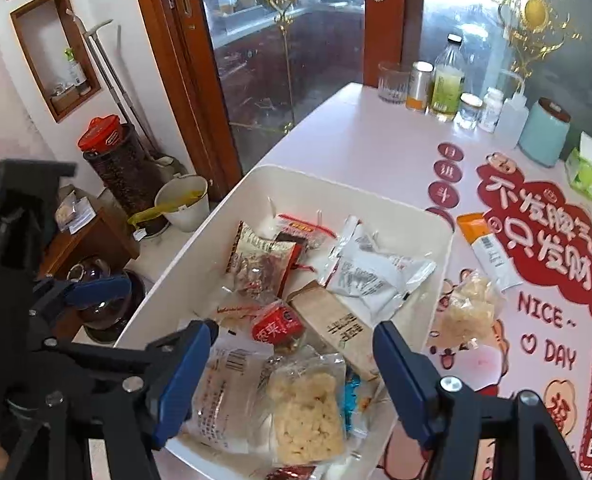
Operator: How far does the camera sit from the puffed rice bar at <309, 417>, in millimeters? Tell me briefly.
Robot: The camera sees the puffed rice bar at <309, 417> at a depth of 211 millimeters.
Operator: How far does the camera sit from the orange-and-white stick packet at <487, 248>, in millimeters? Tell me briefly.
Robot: The camera sees the orange-and-white stick packet at <487, 248> at a depth of 337 millimeters.
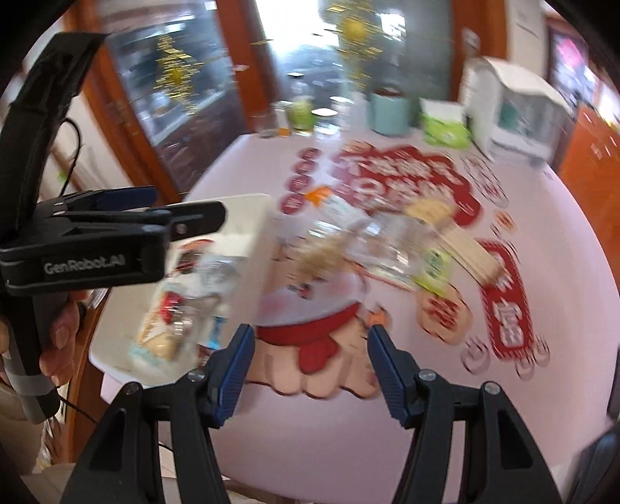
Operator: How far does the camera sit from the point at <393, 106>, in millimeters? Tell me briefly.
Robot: The camera sees the point at <393, 106> at a depth of 495 millimeters.
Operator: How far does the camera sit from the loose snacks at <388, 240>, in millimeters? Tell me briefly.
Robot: The camera sees the loose snacks at <388, 240> at a depth of 289 millimeters.
